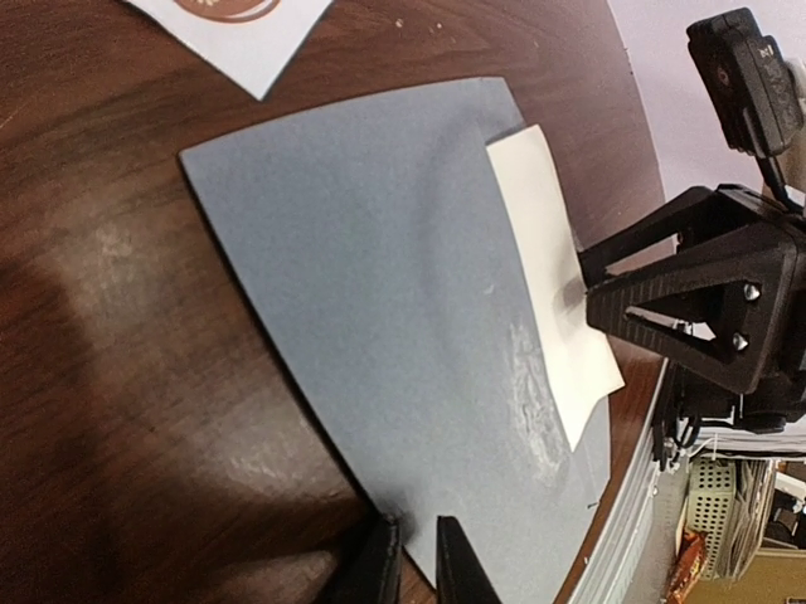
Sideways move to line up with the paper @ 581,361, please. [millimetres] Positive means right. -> +71
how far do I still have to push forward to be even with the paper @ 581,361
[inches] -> 3.5
